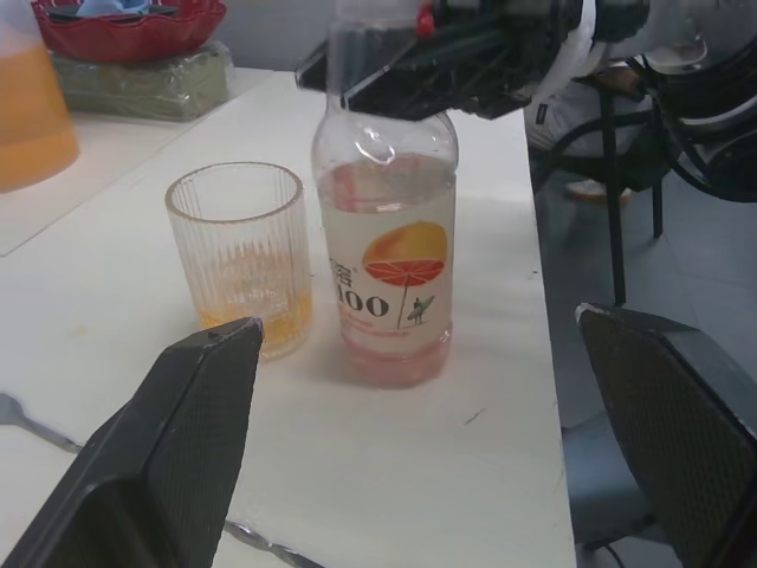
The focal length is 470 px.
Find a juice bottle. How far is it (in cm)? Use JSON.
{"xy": [382, 170], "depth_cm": 17.8}
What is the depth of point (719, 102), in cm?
26.2
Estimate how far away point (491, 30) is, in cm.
16.8
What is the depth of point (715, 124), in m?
0.27
